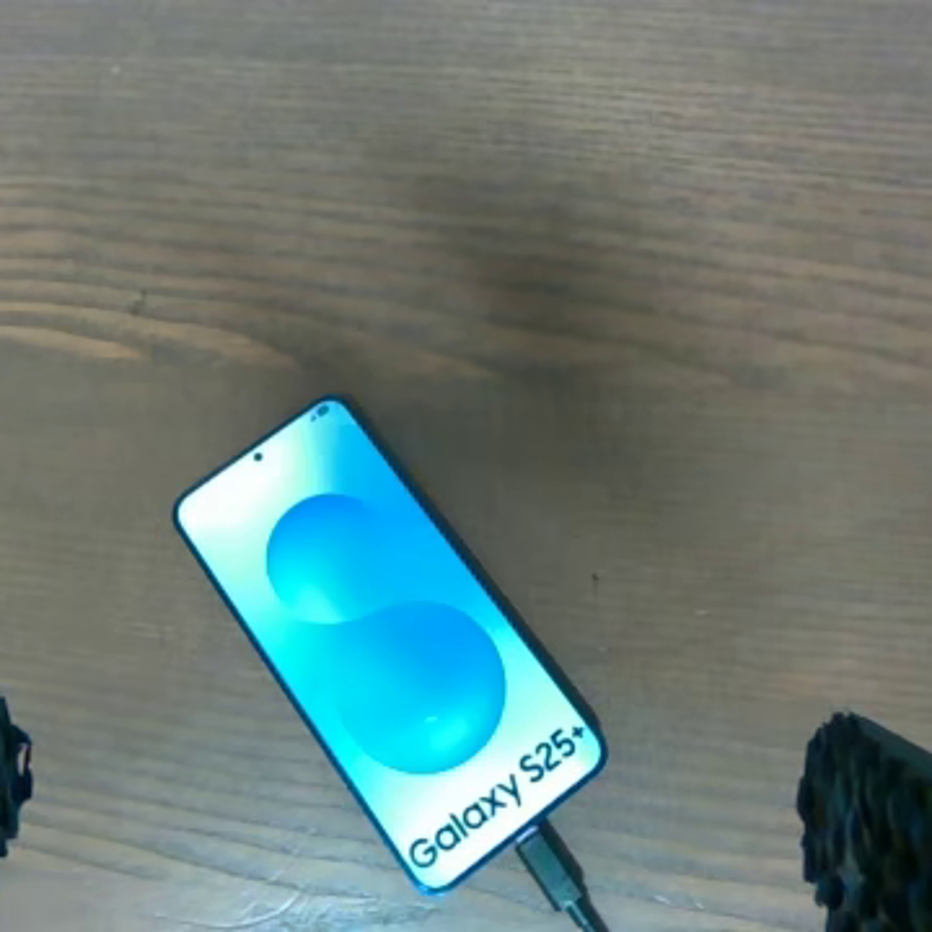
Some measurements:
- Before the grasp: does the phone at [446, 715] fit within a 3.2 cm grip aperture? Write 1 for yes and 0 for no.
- 0
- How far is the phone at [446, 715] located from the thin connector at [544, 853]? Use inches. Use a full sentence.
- The vector from the phone at [446, 715] to the thin connector at [544, 853] has a length of 2.0 in.
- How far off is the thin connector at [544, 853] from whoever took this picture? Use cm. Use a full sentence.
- The range from the camera to the thin connector at [544, 853] is 26.2 cm.
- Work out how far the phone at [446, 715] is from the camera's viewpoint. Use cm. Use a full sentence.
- The range from the camera to the phone at [446, 715] is 26.8 cm.
